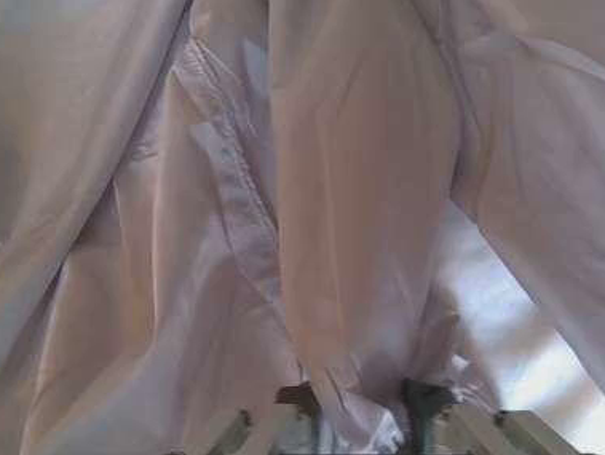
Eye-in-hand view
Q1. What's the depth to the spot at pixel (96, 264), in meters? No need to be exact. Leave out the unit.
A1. 0.34

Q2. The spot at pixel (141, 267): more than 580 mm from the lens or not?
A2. no

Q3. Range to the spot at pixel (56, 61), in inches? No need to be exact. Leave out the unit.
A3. 18

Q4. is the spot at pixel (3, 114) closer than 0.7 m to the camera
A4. yes

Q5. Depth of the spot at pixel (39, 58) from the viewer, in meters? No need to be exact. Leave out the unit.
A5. 0.46

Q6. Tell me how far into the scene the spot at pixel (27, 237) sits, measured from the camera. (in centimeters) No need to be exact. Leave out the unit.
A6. 36

